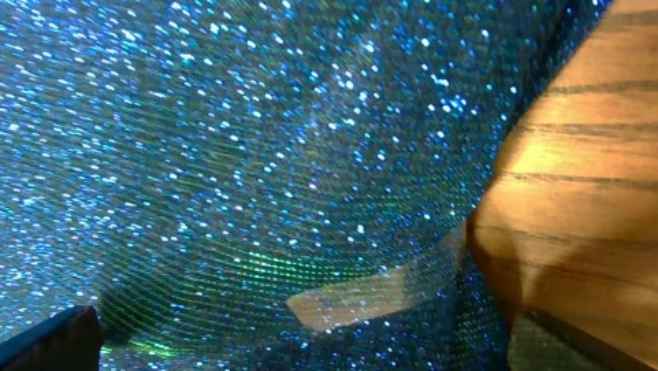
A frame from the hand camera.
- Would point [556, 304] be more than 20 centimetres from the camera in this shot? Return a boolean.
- false
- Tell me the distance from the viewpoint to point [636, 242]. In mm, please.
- 92 millimetres
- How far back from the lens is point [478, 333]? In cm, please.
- 10.0 centimetres
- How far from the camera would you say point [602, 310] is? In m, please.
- 0.098 metres
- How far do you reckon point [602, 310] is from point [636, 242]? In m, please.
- 0.017 metres
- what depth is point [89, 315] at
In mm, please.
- 91 millimetres
